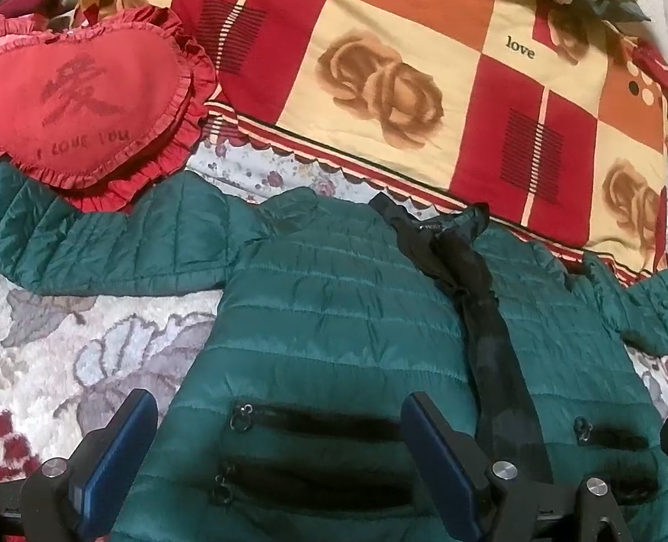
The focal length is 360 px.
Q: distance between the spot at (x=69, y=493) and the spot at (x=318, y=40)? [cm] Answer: About 60.1 cm
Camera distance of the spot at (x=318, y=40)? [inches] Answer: About 19.1 in
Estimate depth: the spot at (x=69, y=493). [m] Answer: About 0.051 m
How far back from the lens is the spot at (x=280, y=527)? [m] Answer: About 0.153 m
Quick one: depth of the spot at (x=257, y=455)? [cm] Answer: About 18.5 cm
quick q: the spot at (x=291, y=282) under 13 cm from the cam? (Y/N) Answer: N
